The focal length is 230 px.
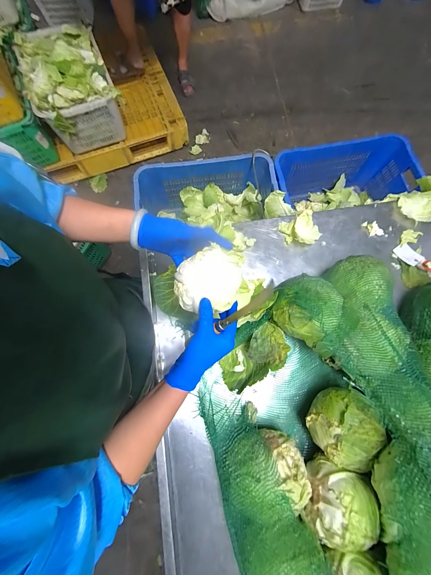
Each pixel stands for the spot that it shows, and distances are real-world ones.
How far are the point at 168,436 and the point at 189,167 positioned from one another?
3.220 feet

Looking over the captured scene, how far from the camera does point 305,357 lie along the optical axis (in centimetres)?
58.9

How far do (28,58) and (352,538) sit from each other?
2.293m

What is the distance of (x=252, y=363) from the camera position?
0.583 metres

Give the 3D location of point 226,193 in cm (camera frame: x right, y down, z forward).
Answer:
(5.6, -47.9, 114.3)

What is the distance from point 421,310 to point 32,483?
2.465 ft

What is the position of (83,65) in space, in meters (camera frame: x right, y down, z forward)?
(-0.697, -1.167, 1.185)

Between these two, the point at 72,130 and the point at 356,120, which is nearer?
the point at 72,130

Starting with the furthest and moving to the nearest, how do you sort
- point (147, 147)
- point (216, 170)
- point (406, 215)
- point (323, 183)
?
1. point (147, 147)
2. point (323, 183)
3. point (216, 170)
4. point (406, 215)

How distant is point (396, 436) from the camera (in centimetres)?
38.1

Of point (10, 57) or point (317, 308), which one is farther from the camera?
point (10, 57)

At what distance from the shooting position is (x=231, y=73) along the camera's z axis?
1.869 meters

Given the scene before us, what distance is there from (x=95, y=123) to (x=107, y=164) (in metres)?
0.258

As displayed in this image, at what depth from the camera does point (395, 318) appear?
19.30 inches

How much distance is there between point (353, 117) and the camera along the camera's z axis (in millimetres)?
1855

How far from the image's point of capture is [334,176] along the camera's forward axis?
1.190 m

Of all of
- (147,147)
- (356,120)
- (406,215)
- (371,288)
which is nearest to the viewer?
(371,288)

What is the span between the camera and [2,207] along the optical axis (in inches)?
8.47

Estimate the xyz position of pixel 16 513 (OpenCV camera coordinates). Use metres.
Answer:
(-0.134, 0.152, 0.152)

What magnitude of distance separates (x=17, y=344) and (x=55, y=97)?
1566mm

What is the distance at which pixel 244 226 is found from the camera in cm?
67.9

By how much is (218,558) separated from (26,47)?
2316mm

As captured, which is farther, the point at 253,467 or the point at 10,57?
the point at 10,57
